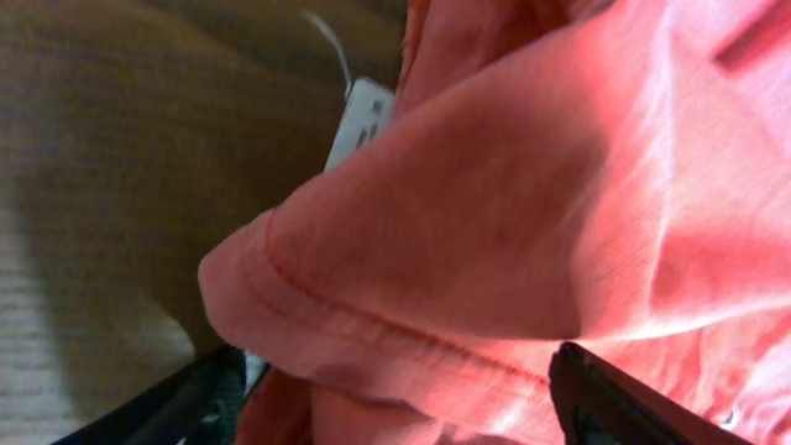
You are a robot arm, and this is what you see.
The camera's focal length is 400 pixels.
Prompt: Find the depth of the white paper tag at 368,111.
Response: I'd estimate 99 mm.

